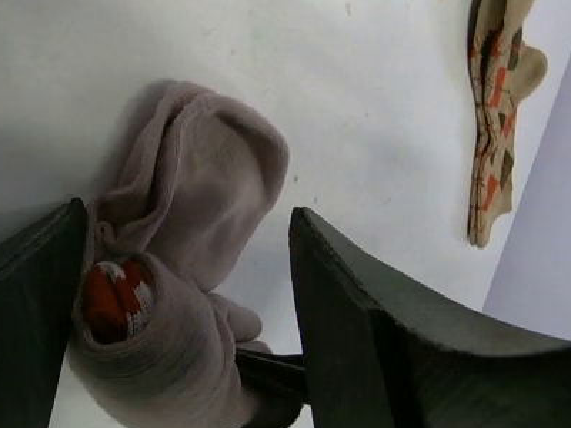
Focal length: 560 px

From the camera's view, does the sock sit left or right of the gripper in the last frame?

left

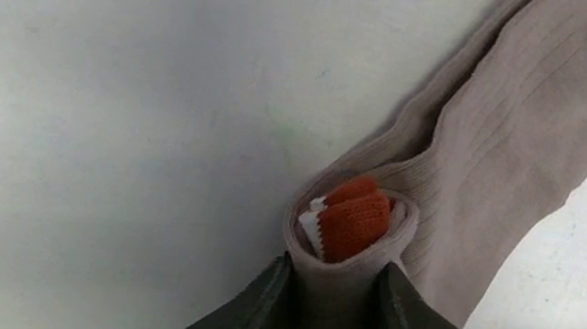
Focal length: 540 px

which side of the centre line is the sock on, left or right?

right

